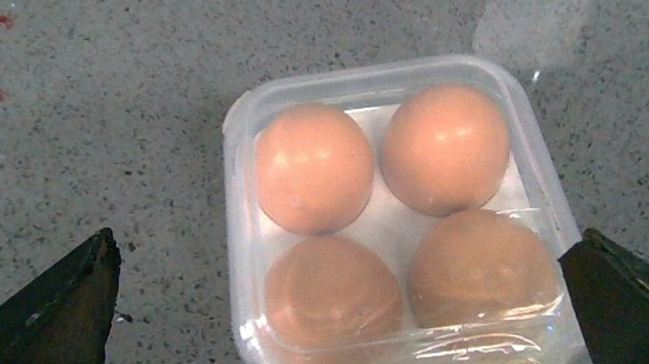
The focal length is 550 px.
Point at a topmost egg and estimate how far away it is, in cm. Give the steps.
Pixel: (446, 138)
Endpoints: (445, 84), (445, 214)
Apparent size = 214 - 84 = 130 px
Physical size ≈ 4.1 cm
Depth = focal length × physical size / apparent size = 550 × 4.1 / 130 = 17.3 cm
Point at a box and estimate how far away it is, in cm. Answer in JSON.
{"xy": [495, 353], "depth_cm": 14.3}
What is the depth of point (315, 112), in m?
0.172
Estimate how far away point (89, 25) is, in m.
0.283
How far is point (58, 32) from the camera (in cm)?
28.2
